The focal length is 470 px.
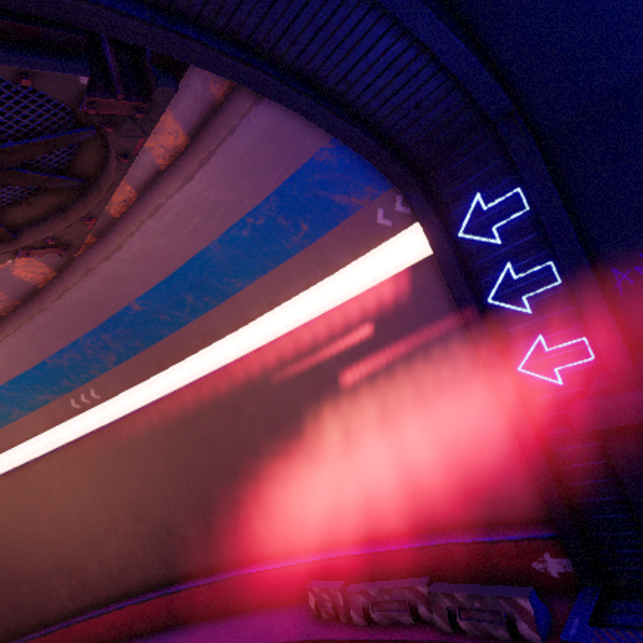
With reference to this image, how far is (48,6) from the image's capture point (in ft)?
18.4

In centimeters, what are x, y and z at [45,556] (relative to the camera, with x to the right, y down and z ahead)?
(-1093, 944, 1928)

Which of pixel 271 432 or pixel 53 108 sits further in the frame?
pixel 271 432

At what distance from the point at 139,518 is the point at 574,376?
1602cm

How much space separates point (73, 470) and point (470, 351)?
1611 cm

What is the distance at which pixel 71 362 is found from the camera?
16.5 m

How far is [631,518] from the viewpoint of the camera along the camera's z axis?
7961mm

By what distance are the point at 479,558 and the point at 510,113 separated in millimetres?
9275

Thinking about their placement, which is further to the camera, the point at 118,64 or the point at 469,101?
the point at 469,101

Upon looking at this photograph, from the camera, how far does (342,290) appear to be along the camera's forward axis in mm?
12436

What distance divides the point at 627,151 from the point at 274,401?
10616 mm

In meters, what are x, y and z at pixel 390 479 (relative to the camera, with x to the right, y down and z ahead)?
(1.88, 4.23, 12.23)

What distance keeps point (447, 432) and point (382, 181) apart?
5.88 m

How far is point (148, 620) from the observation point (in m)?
17.2

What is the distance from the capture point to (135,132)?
24.9 ft

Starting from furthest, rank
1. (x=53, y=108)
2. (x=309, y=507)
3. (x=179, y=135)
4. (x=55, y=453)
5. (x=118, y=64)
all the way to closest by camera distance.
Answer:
(x=55, y=453) > (x=309, y=507) > (x=179, y=135) > (x=53, y=108) > (x=118, y=64)

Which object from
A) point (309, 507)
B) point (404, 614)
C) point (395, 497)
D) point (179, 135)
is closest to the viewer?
point (179, 135)

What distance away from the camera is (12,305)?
14.0 meters

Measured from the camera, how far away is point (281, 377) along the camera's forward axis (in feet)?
45.4

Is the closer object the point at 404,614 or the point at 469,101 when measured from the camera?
the point at 469,101

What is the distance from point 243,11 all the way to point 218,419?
1167 centimetres

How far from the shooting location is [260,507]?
15108 millimetres

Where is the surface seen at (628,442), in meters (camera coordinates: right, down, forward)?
(5.17, 2.04, 7.42)
